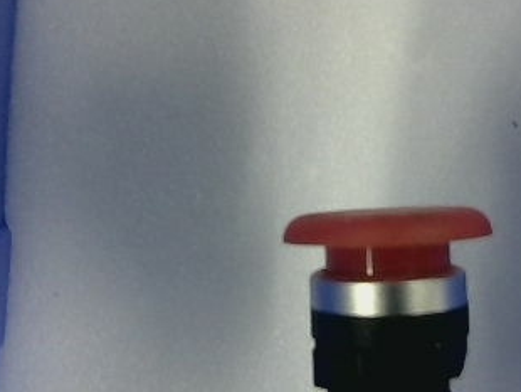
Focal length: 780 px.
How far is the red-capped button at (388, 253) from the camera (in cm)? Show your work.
True span ≈ 1.3 cm
Edges: (388, 209), (388, 280)
Span in pixels = 280 - 209 = 71 px
Depth = focal length × true span / span in pixels = 780 × 1.3 / 71 = 14.3 cm
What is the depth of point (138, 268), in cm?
22.0
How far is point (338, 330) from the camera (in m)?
0.14
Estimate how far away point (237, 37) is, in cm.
21.2
